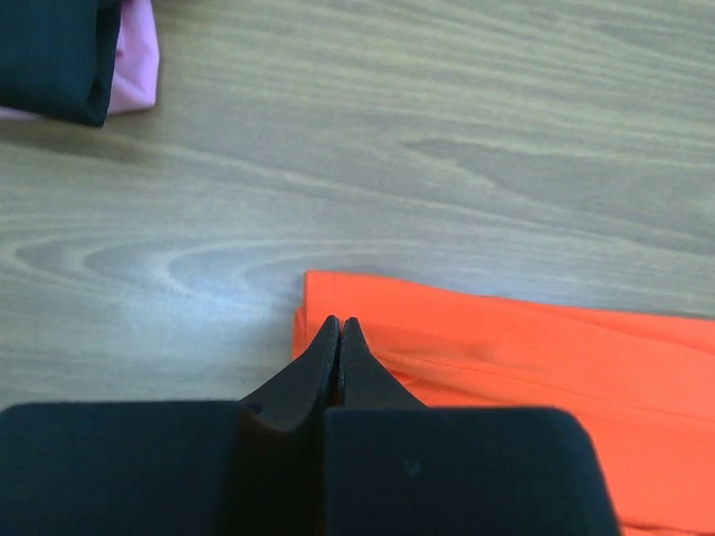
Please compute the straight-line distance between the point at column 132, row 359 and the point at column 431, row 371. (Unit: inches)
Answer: Looks like 5.2 inches.
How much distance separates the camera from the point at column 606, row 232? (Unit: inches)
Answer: I'd estimate 9.2 inches.
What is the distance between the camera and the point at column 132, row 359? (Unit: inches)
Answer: Depth: 7.4 inches.
